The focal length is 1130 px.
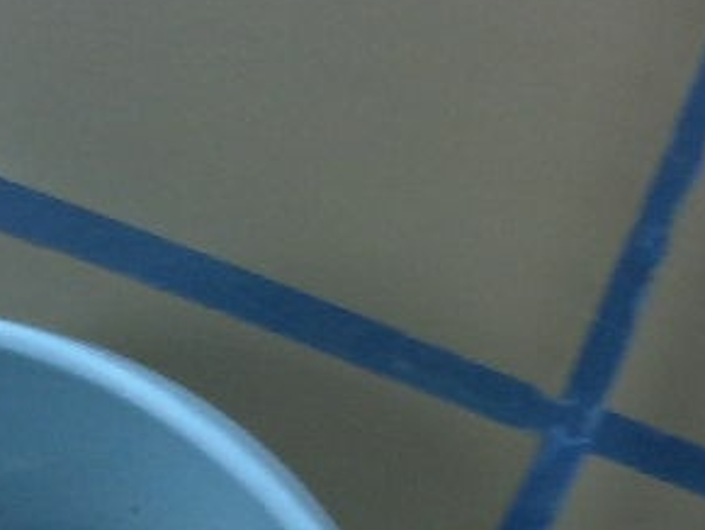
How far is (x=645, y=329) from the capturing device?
241mm

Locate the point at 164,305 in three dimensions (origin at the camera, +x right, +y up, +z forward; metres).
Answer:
(-0.038, -0.008, 0.229)

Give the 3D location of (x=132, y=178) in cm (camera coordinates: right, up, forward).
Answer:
(-4.4, 1.7, 23.0)

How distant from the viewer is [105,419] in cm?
18.5

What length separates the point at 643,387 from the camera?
24.0 centimetres

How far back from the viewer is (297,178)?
0.768 ft

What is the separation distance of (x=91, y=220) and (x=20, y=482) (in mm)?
59

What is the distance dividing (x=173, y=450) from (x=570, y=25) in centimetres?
12.5

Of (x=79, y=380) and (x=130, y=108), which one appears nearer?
(x=79, y=380)

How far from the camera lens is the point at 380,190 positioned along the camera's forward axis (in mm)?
236

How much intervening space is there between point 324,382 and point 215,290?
29 mm

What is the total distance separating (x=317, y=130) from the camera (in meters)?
0.23

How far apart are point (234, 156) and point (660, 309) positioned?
9.5 centimetres

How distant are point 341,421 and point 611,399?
58 mm

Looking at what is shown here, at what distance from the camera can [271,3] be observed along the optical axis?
23.6 cm

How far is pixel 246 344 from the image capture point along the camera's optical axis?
0.755 feet

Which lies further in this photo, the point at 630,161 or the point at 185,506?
the point at 630,161

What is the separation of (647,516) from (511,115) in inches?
3.53

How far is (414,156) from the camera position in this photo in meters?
0.24

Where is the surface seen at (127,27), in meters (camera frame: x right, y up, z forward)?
(-0.045, 0.047, 0.232)

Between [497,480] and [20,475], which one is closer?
[20,475]
